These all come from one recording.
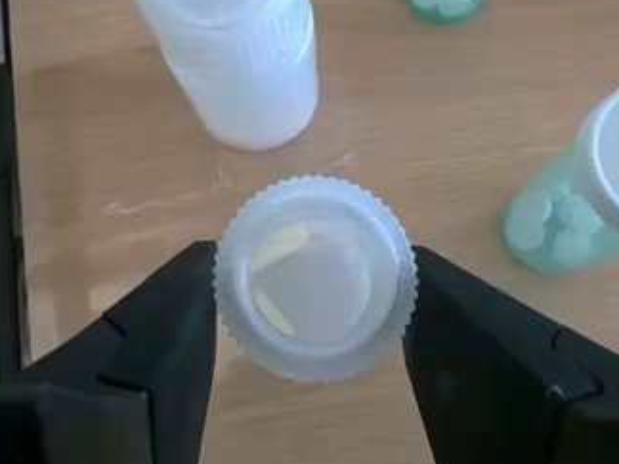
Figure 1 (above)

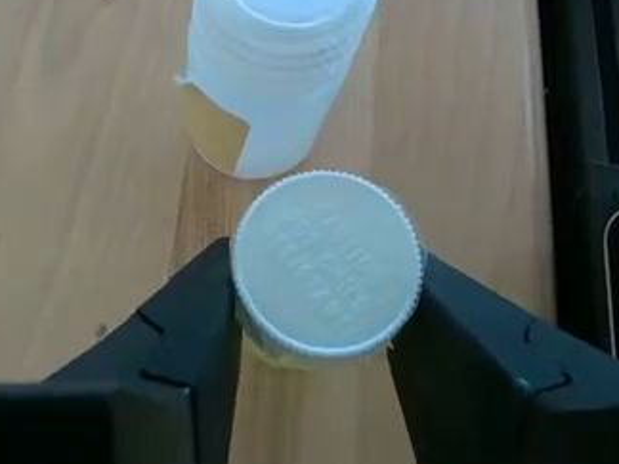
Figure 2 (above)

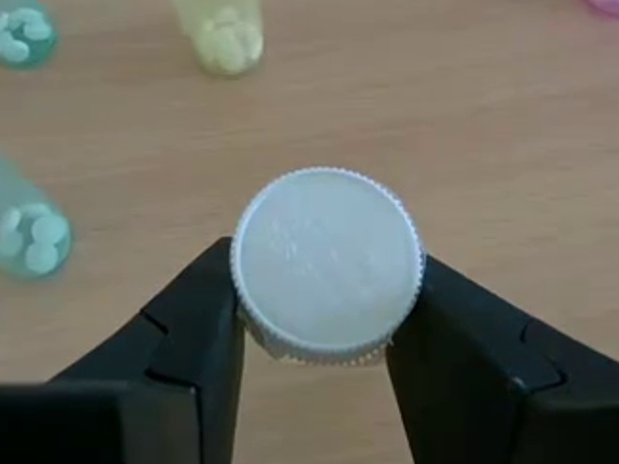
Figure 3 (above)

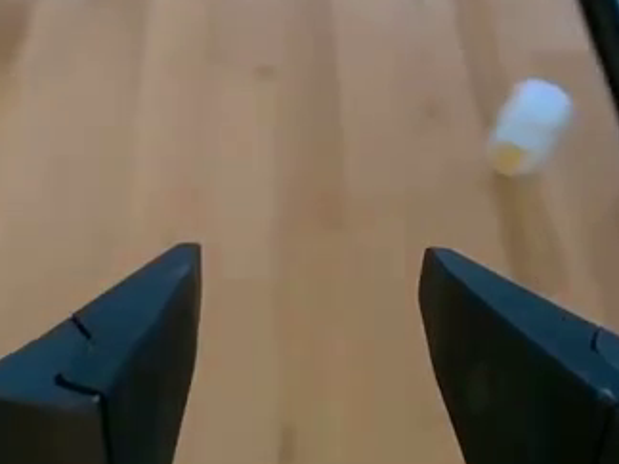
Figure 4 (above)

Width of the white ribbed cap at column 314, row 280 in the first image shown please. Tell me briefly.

Around 3.0 centimeters, I'd say.

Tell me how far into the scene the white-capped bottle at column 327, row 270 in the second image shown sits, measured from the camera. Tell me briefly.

It's roughly 8.7 centimeters from the lens.

